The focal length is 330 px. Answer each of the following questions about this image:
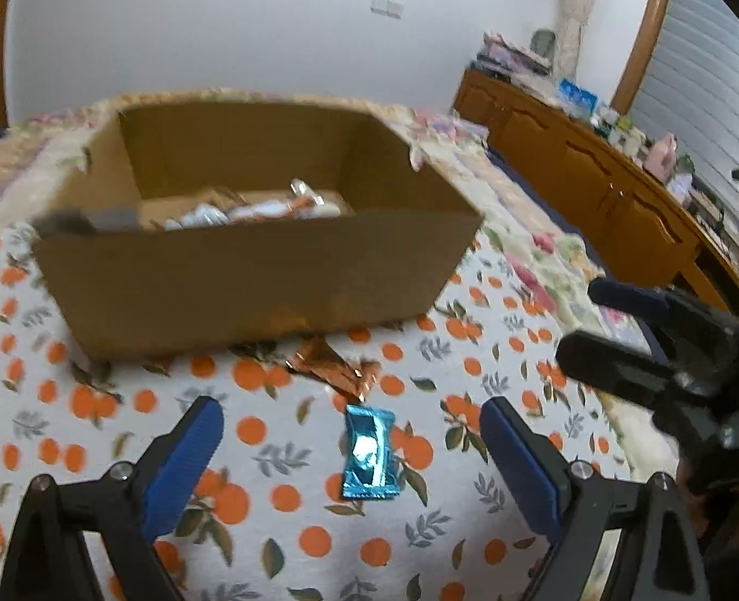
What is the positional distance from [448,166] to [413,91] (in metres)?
1.288

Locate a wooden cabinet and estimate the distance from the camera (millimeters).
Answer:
(600, 186), 1065 millimeters

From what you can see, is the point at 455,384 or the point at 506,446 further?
the point at 455,384

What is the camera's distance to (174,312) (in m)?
0.188

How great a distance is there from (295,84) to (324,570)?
1.836 meters

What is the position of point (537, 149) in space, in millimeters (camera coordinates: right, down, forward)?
(804, -718, 1322)

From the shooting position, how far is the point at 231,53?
116.3 cm

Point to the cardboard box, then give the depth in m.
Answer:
[248, 284], 0.196 m

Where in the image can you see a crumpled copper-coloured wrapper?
(335, 367)

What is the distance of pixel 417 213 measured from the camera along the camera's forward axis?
20.8 centimetres

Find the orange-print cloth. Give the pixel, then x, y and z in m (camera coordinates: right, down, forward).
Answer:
(86, 435), at (-0.196, 0.093, 0.154)

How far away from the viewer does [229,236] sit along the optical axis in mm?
161

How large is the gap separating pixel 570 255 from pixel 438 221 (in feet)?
1.761

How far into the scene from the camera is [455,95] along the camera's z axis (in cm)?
175.0

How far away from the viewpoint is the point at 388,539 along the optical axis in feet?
0.587

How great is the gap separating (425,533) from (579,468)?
0.167 metres

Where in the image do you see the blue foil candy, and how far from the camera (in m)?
[368,460], 0.204 m

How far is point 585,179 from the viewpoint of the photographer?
44.17 inches

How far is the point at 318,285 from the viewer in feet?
0.738

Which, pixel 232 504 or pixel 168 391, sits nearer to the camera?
pixel 232 504

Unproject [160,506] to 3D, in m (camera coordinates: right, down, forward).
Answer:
(-0.053, 0.052, 0.060)

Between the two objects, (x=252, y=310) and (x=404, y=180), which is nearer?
(x=252, y=310)
